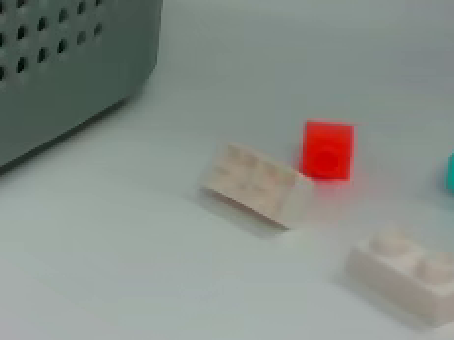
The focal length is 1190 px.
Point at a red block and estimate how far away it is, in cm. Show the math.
Location: (329, 142)
Endpoints: (325, 177), (330, 122)
Size in the image = sqrt((330 - 325)^2 + (177 - 122)^2) = 55 px
Real size: about 1.8 cm
Depth = focal length * real size / size in the image = 1190 * 1.8 / 55 = 38.9 cm
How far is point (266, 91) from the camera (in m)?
0.452
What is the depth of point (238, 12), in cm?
53.5
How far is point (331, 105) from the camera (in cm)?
43.9
